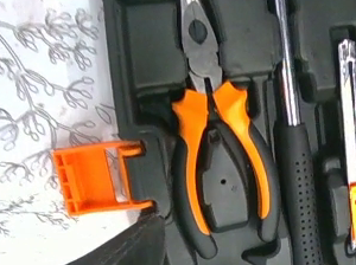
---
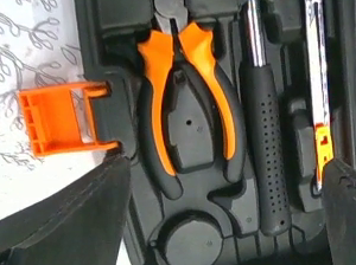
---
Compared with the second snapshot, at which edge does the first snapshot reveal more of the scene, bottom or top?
Top

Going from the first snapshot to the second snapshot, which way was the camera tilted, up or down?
Down

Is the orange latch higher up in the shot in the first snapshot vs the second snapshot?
No

